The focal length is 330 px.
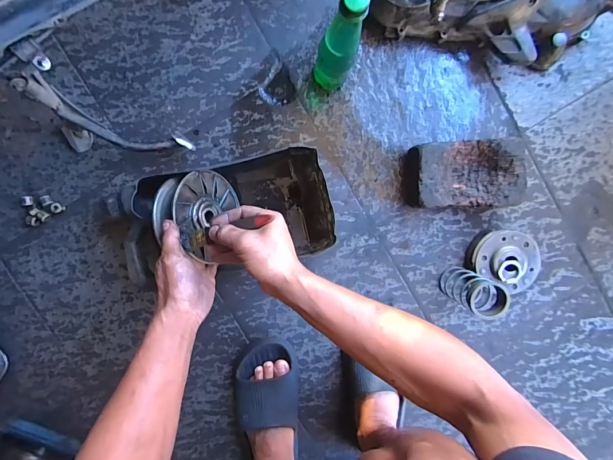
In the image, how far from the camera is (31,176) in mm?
552

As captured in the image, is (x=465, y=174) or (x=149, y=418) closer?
(x=149, y=418)

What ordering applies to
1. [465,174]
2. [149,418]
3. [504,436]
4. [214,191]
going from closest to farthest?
[504,436], [149,418], [214,191], [465,174]

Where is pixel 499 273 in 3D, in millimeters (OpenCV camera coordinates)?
(324, 73, 567)

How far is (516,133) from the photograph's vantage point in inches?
22.90

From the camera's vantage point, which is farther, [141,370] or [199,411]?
[199,411]

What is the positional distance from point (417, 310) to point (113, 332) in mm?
553

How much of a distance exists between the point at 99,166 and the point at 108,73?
0.15 metres

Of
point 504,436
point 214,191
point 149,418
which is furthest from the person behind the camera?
point 214,191

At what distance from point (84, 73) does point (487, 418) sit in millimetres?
730

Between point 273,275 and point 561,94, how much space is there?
585 mm

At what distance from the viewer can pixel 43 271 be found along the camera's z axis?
0.57 metres

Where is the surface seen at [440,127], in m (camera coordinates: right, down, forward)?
(0.231, -0.176, 0.576)

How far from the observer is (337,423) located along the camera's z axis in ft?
2.01

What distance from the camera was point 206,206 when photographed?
48.3 cm

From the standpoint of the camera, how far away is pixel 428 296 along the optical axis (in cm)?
60.4

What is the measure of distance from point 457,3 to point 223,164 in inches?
17.25

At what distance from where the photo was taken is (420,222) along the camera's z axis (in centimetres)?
59.1

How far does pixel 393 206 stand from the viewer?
1.918 feet

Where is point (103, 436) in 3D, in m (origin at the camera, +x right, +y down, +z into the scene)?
(-0.203, 0.206, 0.320)

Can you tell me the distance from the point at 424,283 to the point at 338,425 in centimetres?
30.9

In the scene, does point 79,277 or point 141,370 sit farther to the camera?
point 79,277

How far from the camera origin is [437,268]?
1.966 feet
